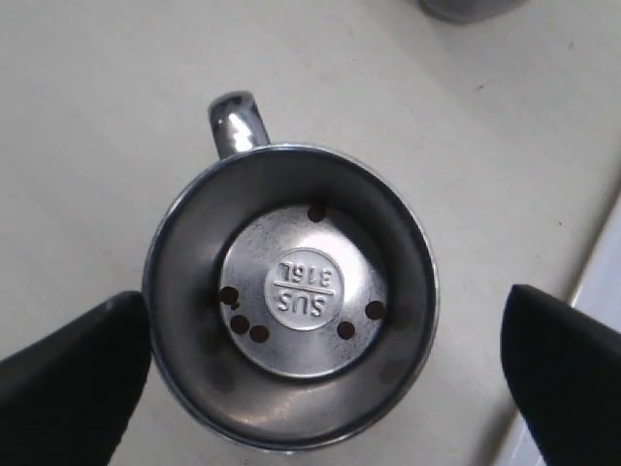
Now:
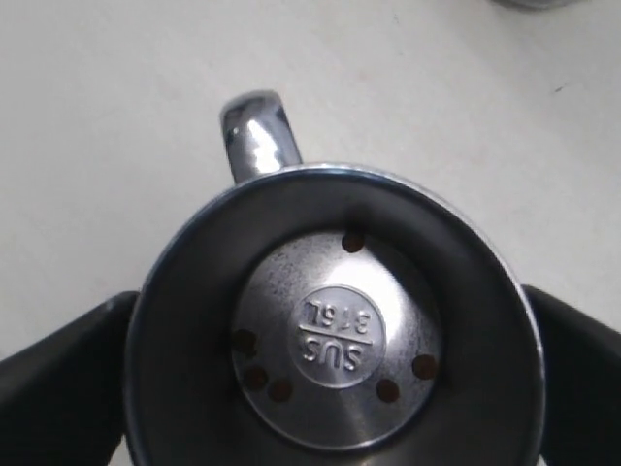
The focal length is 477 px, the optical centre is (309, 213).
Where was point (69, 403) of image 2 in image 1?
on the gripper
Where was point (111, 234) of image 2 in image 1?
[116, 211]
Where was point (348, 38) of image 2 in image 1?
[311, 46]
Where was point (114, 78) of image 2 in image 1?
[114, 81]
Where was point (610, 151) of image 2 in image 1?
[522, 137]
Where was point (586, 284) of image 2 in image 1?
[502, 243]
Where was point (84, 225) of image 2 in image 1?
[93, 204]
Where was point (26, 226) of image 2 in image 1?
[43, 206]
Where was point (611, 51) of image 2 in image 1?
[523, 56]
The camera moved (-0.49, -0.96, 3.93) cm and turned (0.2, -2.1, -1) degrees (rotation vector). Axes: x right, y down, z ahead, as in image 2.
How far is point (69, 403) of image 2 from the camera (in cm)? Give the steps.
In image 1: it moves with the camera, so can't triangulate
Depth ≈ 8.5 cm
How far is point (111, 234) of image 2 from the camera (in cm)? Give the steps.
In image 1: (116, 211)
Lens distortion: small
With the camera's turn undone = (116, 211) rotated by (-0.2, 2.1, 1) degrees = (136, 210)
Disparity in x = 136 − 111 = 25 px
Pixels from centre = 136 − 309 = -173 px
Depth = (focal length × move right − pixels from centre × move ahead) ÷ disparity = (477 × (-0.49) − (-173) × 3.93) ÷ 25 = (-233.73 − (-679.89)) ÷ 25 = 446.16 ÷ 25 = 17.8 cm
